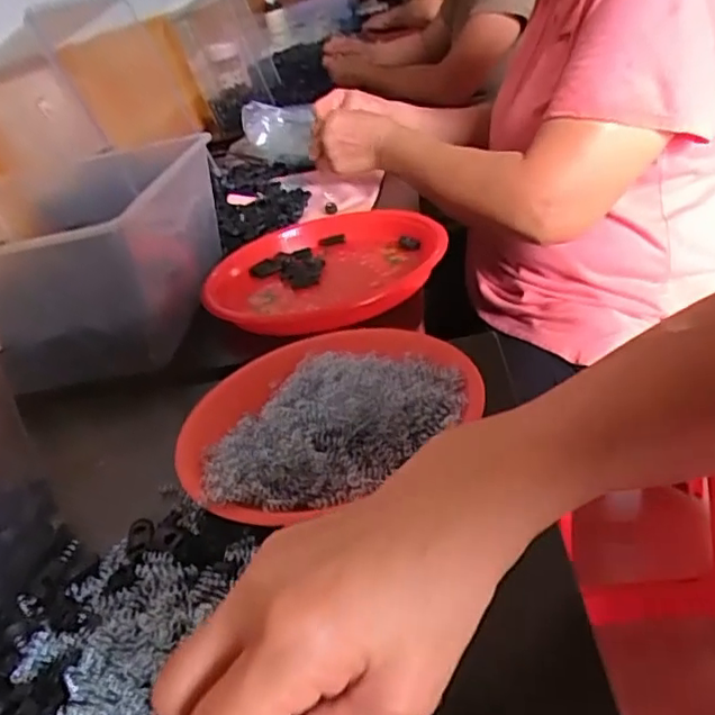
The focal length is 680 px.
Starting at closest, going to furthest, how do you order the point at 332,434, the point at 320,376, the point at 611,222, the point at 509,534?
the point at 509,534 → the point at 332,434 → the point at 320,376 → the point at 611,222

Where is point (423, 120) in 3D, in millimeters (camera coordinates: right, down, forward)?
(106, -380, 1086)

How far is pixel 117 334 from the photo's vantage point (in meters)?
0.590

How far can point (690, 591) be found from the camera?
98.1 centimetres

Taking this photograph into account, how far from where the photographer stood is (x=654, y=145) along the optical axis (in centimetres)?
68.3

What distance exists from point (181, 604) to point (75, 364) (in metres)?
0.332

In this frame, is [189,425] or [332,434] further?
[189,425]

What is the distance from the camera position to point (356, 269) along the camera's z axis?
69.7cm

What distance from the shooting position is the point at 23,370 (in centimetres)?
61.1

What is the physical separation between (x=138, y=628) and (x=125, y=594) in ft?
0.104

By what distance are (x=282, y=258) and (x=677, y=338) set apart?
526 mm

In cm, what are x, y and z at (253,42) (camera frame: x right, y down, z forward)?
(-38.2, -115.8, 248.2)

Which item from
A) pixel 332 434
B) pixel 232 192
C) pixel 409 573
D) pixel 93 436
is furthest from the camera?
pixel 232 192

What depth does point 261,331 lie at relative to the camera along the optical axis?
2.004 ft

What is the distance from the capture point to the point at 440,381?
435mm

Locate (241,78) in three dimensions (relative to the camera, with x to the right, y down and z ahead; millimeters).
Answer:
(-343, -824, 1992)

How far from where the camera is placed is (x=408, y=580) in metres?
0.213

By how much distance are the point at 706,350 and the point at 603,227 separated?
0.505 m

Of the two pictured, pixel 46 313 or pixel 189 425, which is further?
pixel 46 313

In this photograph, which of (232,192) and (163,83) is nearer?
(232,192)

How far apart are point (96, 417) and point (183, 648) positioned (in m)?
0.388

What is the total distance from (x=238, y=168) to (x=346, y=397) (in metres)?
0.881

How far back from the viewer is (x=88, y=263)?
0.541 m
